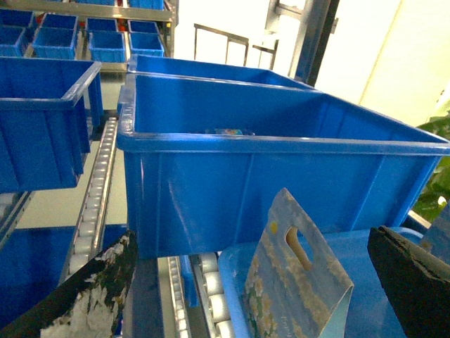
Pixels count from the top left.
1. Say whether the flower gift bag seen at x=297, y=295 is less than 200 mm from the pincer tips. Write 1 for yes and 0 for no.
1
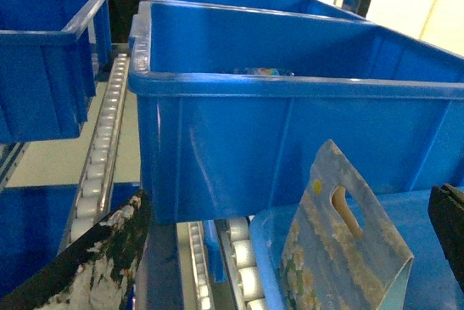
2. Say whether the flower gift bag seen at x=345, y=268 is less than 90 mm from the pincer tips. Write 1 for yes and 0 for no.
0
